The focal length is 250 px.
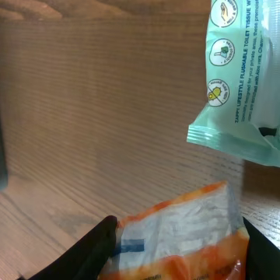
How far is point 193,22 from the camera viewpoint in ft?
0.47

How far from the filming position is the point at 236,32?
0.349ft

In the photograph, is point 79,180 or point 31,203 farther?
point 31,203

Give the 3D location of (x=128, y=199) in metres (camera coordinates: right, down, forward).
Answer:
(-0.010, 0.051, 0.218)

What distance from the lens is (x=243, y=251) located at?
7.0 centimetres

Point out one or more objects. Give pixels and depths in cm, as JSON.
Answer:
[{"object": "orange packet", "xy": [171, 241], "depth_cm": 7.4}]

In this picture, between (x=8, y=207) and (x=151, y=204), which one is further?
(x=8, y=207)

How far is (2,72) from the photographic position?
308mm

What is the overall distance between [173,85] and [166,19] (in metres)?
0.04

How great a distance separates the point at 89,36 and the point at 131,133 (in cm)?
8.2

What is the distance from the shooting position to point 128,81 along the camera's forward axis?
0.610 feet

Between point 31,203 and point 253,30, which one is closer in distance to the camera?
point 253,30

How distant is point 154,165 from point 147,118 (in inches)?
1.41

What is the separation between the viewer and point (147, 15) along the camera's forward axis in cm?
16.3

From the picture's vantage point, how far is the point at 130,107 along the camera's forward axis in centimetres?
19.1

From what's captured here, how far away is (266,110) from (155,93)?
0.272ft

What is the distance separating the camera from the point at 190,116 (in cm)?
15.9

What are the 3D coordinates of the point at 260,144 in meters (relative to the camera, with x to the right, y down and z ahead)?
(0.057, 0.002, 0.115)
